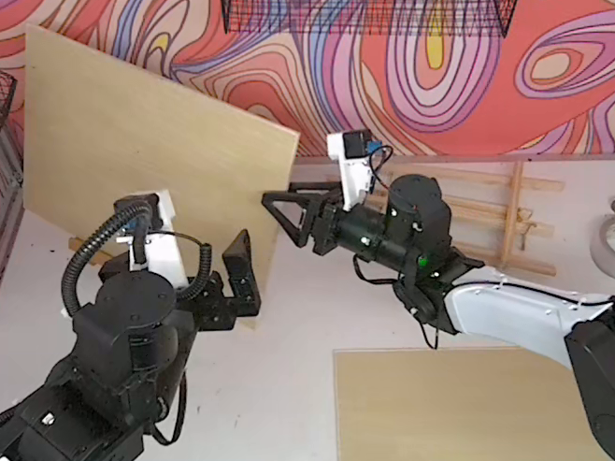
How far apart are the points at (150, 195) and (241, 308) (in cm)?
13.7
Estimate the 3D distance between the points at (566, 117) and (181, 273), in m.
0.866
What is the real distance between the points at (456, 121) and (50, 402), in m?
0.896
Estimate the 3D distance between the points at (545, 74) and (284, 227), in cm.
58.8
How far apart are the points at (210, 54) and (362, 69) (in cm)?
24.8
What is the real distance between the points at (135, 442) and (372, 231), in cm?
38.1
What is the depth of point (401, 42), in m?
1.094
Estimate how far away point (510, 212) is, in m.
1.096
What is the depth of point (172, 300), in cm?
49.8
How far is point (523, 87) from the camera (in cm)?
115.7
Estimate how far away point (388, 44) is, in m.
1.097
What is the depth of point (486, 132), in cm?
122.6
